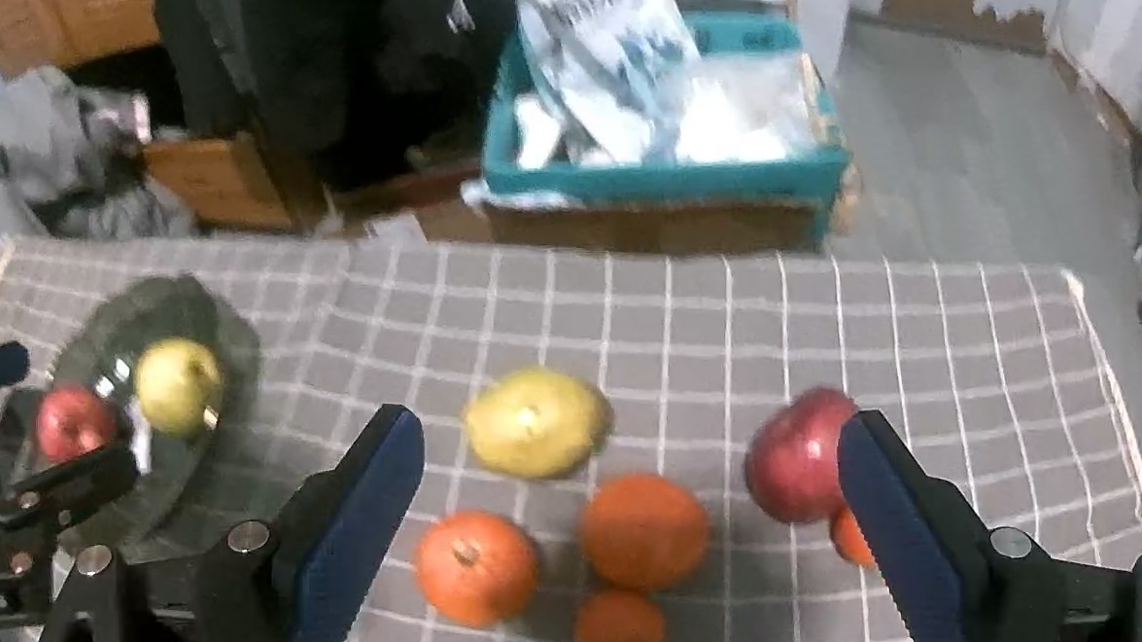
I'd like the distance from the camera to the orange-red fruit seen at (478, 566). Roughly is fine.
Close to 25 cm.
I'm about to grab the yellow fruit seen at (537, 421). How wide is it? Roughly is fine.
Looks like 7 cm.
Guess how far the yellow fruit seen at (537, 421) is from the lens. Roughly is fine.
About 30 cm from the camera.
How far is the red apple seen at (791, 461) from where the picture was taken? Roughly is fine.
Roughly 29 cm.
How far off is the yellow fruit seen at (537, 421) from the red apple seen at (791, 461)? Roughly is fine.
roughly 13 cm
